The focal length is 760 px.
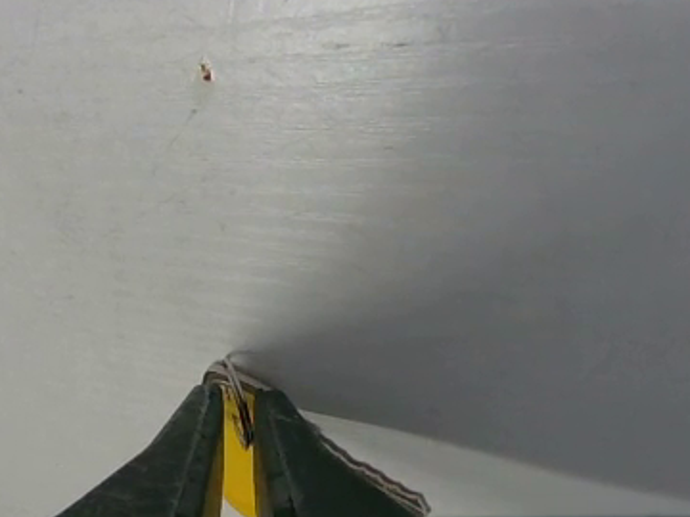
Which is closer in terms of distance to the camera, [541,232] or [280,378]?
[541,232]

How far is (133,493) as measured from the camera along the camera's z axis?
85 millimetres

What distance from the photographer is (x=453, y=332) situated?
124mm

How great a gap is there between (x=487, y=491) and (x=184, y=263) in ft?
0.236

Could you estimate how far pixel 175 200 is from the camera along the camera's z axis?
0.427 feet

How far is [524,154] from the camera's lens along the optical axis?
0.100m

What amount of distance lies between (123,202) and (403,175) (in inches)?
2.18

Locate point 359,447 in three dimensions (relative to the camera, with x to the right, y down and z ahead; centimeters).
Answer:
(0.3, 3.9, 15.3)

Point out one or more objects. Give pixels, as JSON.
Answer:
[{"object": "yellow key", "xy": [244, 481]}]

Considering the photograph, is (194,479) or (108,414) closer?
(194,479)

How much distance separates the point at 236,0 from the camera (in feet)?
0.335

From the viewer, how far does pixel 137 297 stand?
0.500ft

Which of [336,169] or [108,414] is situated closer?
[336,169]

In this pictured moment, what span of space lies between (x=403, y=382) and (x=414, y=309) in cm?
1.8

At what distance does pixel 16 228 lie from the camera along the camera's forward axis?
155mm

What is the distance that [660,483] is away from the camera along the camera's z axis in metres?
0.126

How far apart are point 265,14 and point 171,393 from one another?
0.098 m

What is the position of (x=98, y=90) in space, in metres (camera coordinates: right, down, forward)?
(-0.040, -0.028, 0.122)
